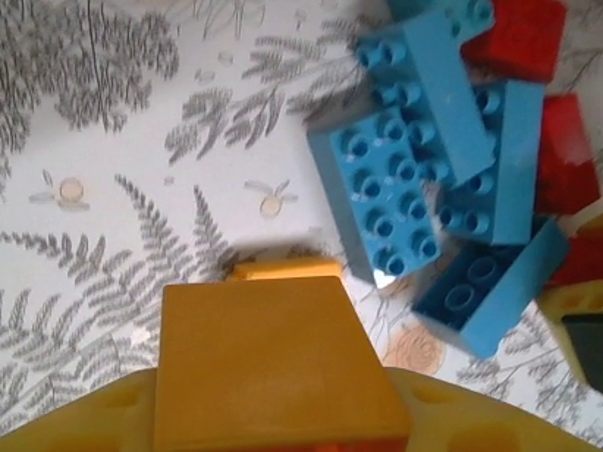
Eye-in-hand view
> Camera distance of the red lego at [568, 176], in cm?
Approximately 23.5 centimetres.
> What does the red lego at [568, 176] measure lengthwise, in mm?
It measures roughly 49 millimetres.
